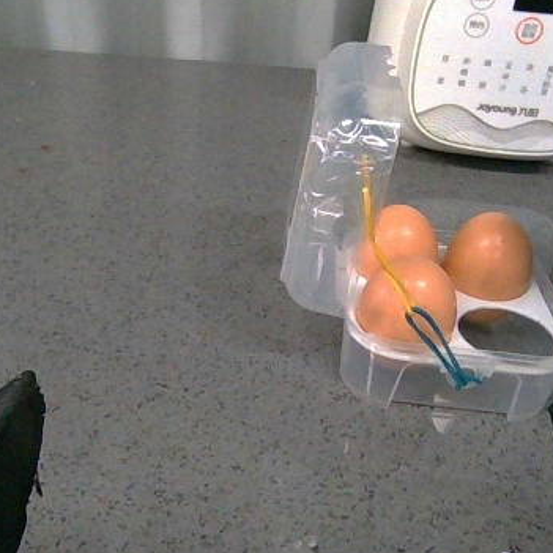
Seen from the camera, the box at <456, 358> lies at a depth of 10.6 inches.
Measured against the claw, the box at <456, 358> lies right.
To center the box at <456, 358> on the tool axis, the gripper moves 3.3 inches to the right and 3.9 inches down.
